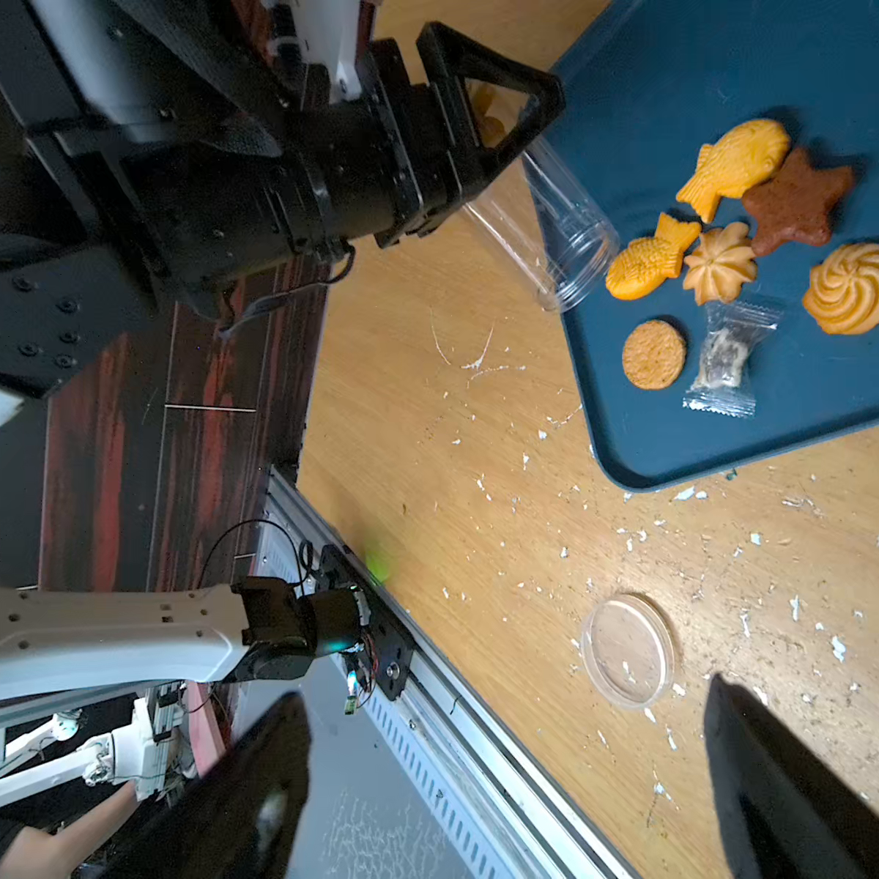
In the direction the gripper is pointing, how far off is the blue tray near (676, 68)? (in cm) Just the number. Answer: 31.9
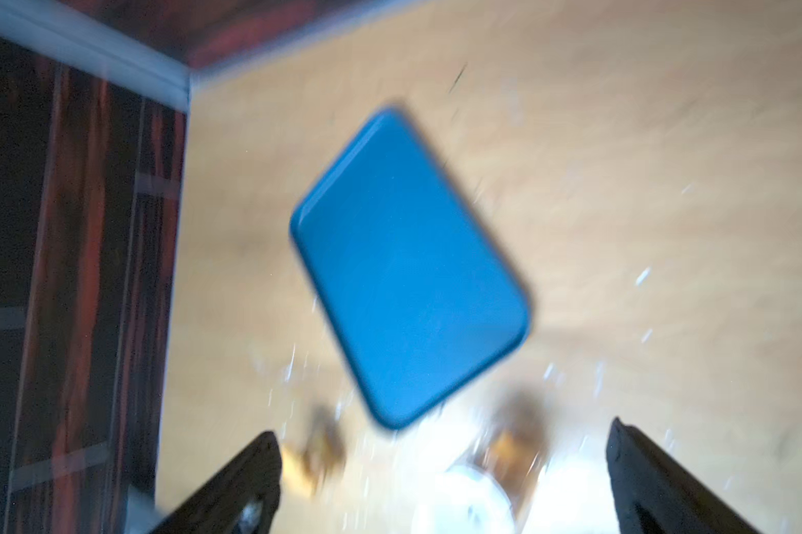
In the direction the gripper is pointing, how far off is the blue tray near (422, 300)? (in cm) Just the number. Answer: 25.3
